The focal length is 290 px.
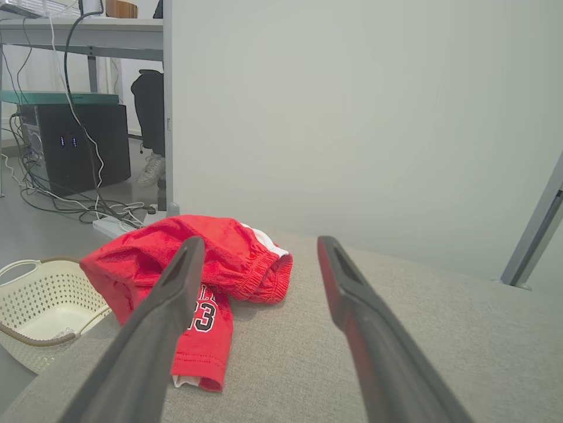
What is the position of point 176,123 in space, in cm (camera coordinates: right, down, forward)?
(-30.4, -25.7, 83.4)

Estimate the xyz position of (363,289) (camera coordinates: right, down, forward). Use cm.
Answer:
(2.2, 2.1, 7.8)

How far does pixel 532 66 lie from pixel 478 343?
0.60 metres

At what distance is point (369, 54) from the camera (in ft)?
2.17

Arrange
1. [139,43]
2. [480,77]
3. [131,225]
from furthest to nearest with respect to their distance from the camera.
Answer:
[131,225] → [139,43] → [480,77]

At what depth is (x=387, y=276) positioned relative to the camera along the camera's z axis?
43.0 centimetres

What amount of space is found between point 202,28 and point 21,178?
63.84 inches

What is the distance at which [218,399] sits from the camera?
22.5 cm

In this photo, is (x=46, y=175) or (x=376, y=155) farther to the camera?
(x=46, y=175)

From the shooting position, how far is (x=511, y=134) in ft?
2.09

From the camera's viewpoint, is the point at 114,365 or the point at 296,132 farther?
the point at 296,132

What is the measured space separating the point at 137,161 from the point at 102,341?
2114 mm

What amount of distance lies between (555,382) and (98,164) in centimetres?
192.0

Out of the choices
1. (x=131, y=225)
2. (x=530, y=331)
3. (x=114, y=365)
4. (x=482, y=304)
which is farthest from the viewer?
(x=131, y=225)

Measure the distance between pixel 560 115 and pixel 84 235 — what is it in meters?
1.55

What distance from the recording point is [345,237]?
803 millimetres

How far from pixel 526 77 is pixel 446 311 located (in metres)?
0.55

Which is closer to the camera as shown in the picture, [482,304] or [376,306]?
[376,306]

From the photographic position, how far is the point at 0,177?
4.362 feet

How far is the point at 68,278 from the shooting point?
0.76m

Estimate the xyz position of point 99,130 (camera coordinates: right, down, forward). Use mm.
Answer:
(-1007, -449, 1553)

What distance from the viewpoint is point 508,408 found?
24.1 centimetres

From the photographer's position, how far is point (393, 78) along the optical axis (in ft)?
2.18
